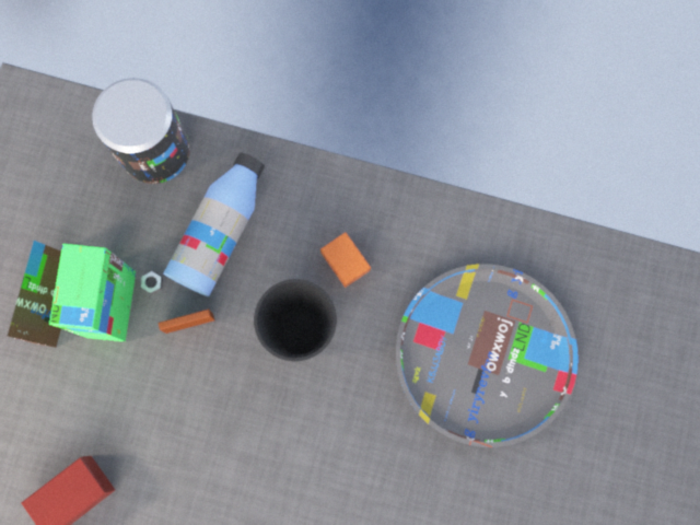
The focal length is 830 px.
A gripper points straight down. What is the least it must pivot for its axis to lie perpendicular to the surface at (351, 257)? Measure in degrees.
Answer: 0°
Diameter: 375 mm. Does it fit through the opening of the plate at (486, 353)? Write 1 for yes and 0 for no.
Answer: 0
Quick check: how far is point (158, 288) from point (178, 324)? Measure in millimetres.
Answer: 54 mm
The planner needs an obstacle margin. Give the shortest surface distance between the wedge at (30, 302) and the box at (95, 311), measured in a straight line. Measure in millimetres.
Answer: 22 mm
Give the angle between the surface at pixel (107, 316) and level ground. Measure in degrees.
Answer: 90°
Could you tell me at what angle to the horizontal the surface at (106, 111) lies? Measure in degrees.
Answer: 0°
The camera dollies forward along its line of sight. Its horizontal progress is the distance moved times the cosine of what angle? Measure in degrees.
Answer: 79°
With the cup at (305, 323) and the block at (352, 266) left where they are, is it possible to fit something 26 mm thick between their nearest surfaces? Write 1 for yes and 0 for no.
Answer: 1
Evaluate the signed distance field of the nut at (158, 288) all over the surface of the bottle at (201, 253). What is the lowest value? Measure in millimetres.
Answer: 9 mm
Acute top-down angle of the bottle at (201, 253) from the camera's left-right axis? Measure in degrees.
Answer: 64°
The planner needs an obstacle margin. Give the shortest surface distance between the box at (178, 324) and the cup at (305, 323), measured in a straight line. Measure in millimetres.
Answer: 57 mm
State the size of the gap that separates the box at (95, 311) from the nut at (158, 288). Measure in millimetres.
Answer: 9 mm
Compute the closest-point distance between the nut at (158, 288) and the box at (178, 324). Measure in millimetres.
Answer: 36 mm
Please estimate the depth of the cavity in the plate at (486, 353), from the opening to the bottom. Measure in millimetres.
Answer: 11 mm
